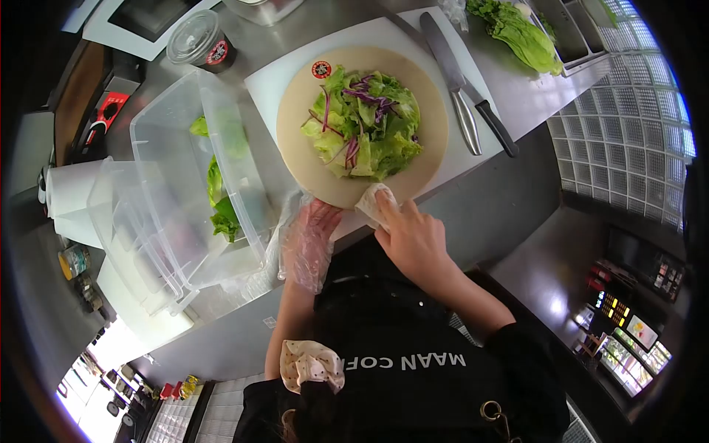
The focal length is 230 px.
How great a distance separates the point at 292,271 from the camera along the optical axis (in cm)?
28.5

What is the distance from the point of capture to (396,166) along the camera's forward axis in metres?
0.330

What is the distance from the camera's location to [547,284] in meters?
1.370

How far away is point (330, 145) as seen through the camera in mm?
303

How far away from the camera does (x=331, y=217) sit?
0.356 metres

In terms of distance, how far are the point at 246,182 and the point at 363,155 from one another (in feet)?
0.684

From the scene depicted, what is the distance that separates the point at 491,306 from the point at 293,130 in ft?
1.262

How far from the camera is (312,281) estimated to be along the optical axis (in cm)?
30.1

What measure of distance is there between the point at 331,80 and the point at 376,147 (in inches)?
4.88

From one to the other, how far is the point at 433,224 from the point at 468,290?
10.0 centimetres

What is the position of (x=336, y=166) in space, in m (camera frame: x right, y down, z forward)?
(-0.026, -0.069, 0.329)

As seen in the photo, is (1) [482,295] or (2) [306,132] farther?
(2) [306,132]

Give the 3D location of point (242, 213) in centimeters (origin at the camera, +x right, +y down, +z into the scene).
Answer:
(-13.0, 0.0, 24.1)

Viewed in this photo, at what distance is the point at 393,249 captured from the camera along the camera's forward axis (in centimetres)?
28.8

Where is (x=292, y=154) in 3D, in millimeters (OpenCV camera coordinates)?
(-93, -87, 320)

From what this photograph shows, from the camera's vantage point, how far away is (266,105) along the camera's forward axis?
307mm

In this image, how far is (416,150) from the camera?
33.7 cm

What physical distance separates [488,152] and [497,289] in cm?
94.4

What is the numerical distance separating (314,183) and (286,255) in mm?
113
